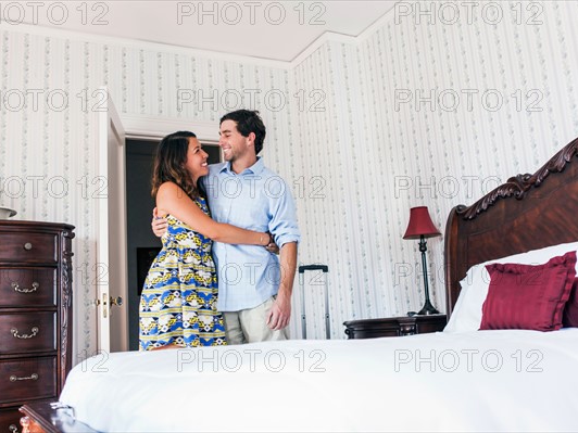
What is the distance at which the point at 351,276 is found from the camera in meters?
4.19

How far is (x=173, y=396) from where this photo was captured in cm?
106

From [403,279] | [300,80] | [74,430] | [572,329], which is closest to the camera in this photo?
[74,430]

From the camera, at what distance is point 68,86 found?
163 inches

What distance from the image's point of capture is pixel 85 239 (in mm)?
3968

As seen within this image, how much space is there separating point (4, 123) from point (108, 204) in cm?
136

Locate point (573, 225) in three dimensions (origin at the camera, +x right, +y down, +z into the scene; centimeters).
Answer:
(121, 4, 258)

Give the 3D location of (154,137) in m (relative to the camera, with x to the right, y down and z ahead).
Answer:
(-0.97, -0.57, 4.36)

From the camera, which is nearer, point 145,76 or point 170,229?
point 170,229

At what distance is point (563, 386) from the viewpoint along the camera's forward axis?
124 cm

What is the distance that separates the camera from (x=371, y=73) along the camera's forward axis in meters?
4.37

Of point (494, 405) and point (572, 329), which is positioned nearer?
point (494, 405)

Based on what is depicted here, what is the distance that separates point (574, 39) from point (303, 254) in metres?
2.43

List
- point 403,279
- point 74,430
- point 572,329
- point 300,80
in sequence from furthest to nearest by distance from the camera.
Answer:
point 300,80
point 403,279
point 572,329
point 74,430

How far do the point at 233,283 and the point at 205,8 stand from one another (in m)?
2.42

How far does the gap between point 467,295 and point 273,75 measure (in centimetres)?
278

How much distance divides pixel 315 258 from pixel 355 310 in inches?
23.2

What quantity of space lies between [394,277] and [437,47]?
1493mm

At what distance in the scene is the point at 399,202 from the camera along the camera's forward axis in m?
4.03

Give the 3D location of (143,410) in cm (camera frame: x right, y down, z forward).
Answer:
(-26, 35, 109)

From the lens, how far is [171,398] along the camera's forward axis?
41.6 inches

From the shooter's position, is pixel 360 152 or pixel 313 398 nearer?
pixel 313 398

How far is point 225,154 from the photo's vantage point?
101 inches
